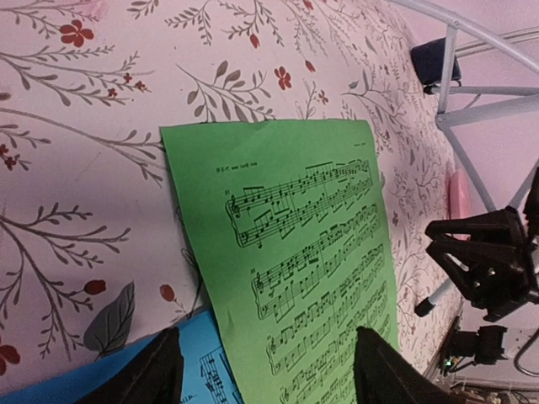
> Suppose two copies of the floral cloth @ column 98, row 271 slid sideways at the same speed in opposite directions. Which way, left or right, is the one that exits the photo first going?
left
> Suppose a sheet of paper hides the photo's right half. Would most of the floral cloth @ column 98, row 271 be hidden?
no
